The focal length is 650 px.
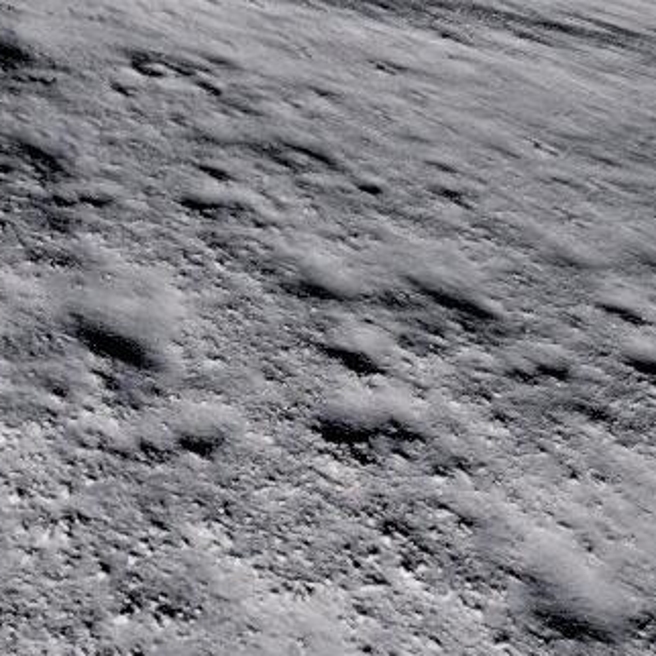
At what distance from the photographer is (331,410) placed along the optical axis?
6119 mm

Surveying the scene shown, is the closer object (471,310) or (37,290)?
(37,290)

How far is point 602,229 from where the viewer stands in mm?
10810

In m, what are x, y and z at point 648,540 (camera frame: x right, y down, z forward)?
(2.67, 1.80, 5.84)

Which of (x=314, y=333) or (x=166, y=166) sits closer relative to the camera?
(x=314, y=333)

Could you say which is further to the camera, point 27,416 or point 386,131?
point 386,131

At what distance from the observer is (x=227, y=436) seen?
555cm

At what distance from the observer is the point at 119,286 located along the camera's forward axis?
22.3 ft

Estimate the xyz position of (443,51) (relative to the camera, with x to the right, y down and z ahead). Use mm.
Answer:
(2974, -7379, 17743)

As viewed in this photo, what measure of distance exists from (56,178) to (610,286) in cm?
760

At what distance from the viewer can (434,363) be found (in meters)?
7.06

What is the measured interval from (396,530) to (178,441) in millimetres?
1907

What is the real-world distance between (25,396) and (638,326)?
727 cm

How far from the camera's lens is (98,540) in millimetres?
4501

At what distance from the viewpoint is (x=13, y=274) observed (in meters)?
6.52

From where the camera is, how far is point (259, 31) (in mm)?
15749

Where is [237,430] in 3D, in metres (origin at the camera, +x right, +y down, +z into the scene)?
(-0.81, 0.89, 5.63)

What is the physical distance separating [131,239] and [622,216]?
8189mm

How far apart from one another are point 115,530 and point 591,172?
37.1 feet

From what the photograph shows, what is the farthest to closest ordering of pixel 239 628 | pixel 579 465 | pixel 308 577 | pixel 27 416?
pixel 579 465
pixel 27 416
pixel 308 577
pixel 239 628

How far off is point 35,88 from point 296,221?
5.27m

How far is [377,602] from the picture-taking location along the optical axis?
4.72 metres

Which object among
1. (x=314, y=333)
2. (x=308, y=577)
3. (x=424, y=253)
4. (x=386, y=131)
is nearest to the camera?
(x=308, y=577)
